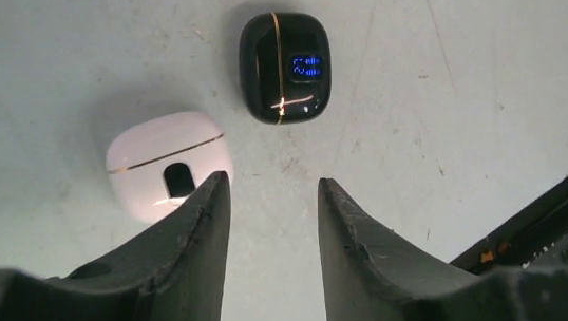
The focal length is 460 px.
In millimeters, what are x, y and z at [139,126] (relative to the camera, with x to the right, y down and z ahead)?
(-63, -15, 196)

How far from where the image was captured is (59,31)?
0.631 feet

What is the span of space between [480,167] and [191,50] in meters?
0.192

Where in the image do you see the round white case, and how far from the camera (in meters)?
(168, 165), 0.194 meters

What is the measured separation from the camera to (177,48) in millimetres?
211

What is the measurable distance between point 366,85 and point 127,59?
0.126 metres

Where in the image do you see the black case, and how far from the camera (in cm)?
(283,68), 20.7 cm

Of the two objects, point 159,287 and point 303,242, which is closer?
point 159,287

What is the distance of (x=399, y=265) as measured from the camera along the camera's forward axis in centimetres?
8.1

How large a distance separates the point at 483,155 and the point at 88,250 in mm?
233

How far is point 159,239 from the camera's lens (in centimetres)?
9.4

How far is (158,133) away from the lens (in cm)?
19.3

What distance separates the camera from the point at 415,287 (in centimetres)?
6.7

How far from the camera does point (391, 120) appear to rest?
0.259 m

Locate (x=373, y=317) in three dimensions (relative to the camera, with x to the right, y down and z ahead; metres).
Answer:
(0.013, 0.023, 0.069)

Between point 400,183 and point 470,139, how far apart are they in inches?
2.20

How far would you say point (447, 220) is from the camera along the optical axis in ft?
0.929

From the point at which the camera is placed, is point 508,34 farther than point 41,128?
Yes

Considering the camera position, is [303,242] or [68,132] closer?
[68,132]
